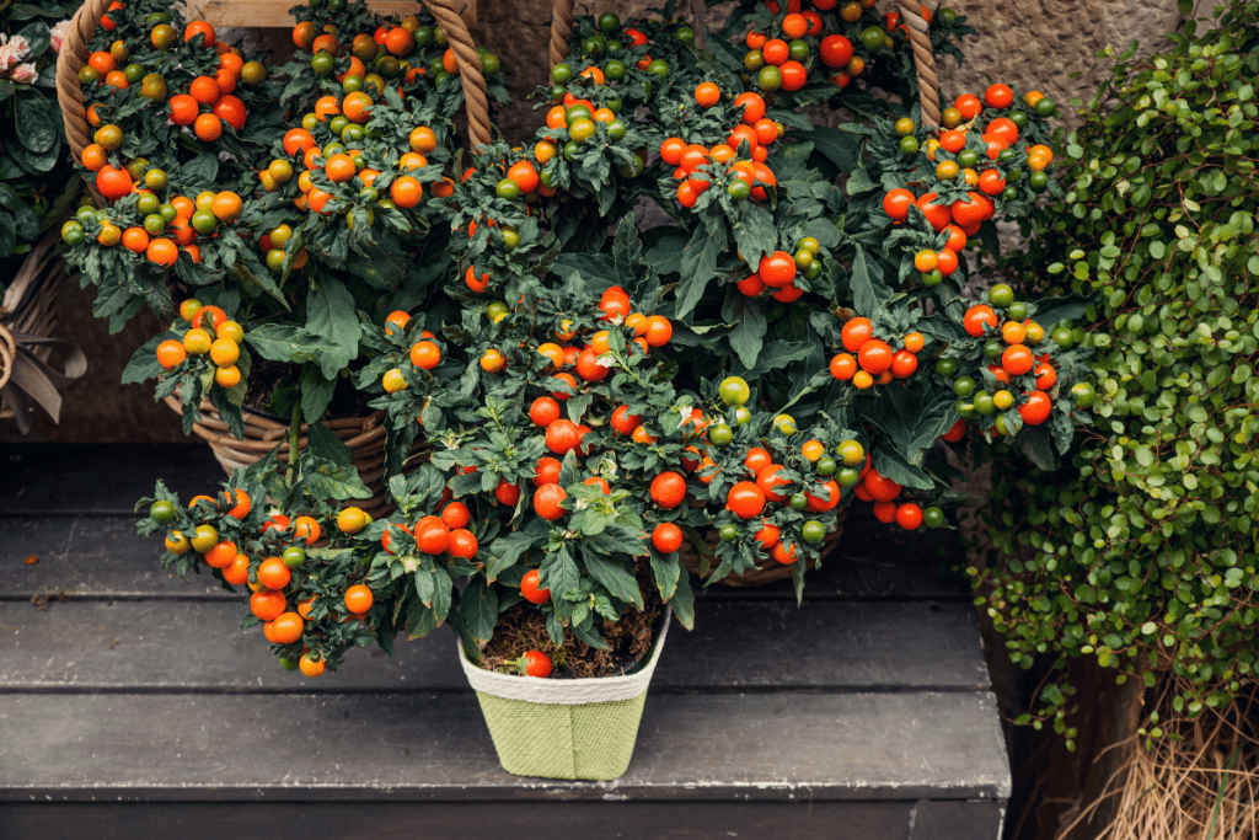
what length is the green leaf seen at 698,265
Round it. Say it as you would aloud.
Answer: Three inches.
Which one is farther, camera-wise: the hanging basket seen at 277,434 or the green fabric pot cover seen at 566,720?
Answer: The hanging basket.
Camera distance of the green leaf seen at 698,265? Round it. Say it as you would aloud.
Answer: Twenty-nine inches.
